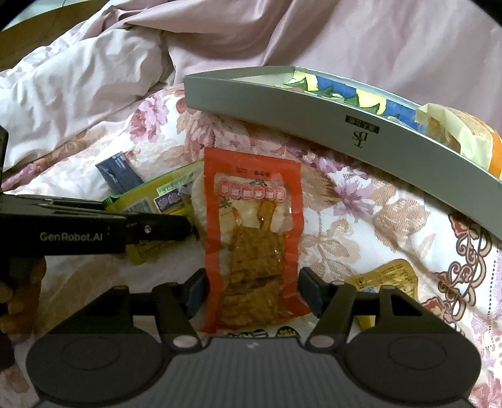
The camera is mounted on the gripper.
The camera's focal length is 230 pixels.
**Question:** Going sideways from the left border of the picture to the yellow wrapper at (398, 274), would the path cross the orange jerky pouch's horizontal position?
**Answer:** Yes

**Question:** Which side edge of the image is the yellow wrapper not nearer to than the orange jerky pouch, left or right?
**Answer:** Left

